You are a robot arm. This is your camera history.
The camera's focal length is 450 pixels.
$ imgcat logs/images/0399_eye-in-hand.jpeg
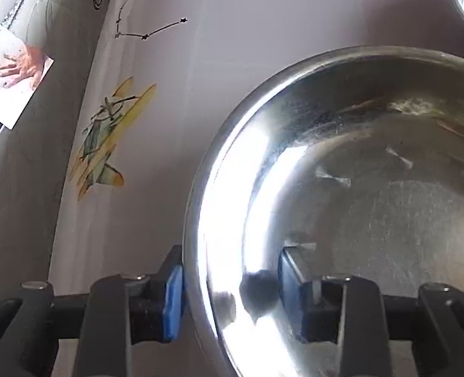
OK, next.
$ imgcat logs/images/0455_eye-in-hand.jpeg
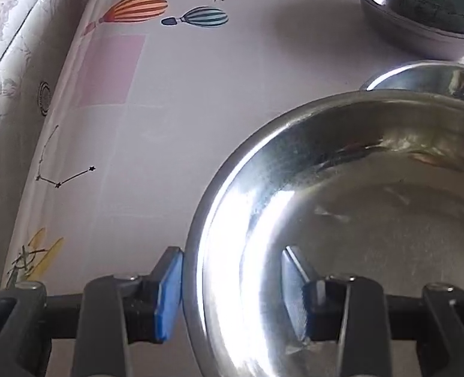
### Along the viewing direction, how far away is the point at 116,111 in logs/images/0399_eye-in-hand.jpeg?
23.1 centimeters.

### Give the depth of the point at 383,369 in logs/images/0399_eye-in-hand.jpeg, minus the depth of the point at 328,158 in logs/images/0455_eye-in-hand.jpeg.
-13.1 centimeters.

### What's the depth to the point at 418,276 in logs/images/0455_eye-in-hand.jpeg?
17.7 centimeters.

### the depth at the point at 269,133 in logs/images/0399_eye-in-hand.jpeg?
17.7 centimeters.

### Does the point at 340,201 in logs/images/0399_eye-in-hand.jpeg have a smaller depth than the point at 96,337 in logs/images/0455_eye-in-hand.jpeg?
No.

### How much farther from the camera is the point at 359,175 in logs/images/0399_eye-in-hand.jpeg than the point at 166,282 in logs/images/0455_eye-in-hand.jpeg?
6.9 centimeters.

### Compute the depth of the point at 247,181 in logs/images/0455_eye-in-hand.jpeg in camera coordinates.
17.7 centimeters.

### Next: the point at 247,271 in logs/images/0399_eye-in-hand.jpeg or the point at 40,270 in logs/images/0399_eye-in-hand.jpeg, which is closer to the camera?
The point at 247,271 in logs/images/0399_eye-in-hand.jpeg.

